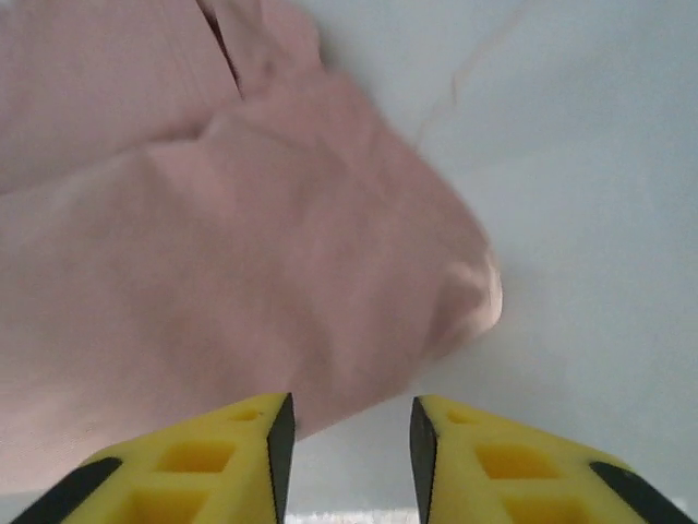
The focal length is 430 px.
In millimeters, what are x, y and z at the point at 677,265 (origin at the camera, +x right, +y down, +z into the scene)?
(122, 1, 157)

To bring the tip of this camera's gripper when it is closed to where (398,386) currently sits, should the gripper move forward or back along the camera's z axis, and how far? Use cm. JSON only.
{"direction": "forward", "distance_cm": 9.0}

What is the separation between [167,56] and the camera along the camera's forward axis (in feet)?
0.750

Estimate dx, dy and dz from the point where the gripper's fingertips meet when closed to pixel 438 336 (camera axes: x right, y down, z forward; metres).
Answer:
(0.036, -0.003, 0.082)

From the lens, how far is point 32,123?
0.792ft

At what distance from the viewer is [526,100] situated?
0.587 feet

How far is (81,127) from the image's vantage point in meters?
0.237

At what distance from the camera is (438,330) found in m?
0.176

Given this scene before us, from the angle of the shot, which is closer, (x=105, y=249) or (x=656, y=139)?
(x=656, y=139)

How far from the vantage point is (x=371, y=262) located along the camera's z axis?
0.188 metres

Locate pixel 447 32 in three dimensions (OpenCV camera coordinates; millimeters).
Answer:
(46, -104, 192)

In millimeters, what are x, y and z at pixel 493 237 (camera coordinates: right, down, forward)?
(62, -10, 180)

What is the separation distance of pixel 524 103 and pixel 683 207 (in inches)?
2.84

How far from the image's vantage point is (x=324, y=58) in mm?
212

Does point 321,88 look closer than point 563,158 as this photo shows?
No

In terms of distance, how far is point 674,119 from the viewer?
0.160 m

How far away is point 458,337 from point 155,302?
5.71 inches

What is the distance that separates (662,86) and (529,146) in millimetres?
51

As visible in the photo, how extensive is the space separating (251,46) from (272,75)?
0.056 ft

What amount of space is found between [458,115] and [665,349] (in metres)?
0.123

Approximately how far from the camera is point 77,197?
0.221 m

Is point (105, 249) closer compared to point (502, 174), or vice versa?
point (502, 174)

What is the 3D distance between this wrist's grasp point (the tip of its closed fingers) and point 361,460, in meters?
0.114

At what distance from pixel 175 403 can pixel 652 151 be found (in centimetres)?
23.0

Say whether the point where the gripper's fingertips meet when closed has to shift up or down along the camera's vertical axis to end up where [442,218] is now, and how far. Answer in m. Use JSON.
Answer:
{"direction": "up", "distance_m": 0.052}
